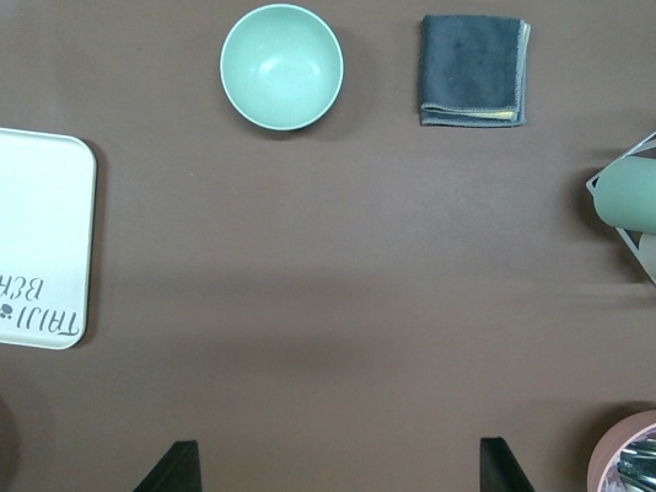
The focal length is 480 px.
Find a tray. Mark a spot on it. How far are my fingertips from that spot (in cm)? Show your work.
Where the fingertips would meet: at (341, 445), depth: about 16.4 cm
Tray: at (35, 177), depth: about 58.4 cm
Forward = object depth - fingertip depth = 58.4 - 16.4 = 42.0 cm
Right of the fingertips: about -40.8 cm
Down from the fingertips: about -17.7 cm
Straight-line distance = sqrt(forward^2 + right^2 + down^2) = sqrt(42.0^2 + (-40.8)^2 + (-17.7)^2) = 61.2 cm
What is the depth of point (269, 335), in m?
0.599
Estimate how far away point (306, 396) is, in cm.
60.5
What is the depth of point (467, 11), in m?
0.559
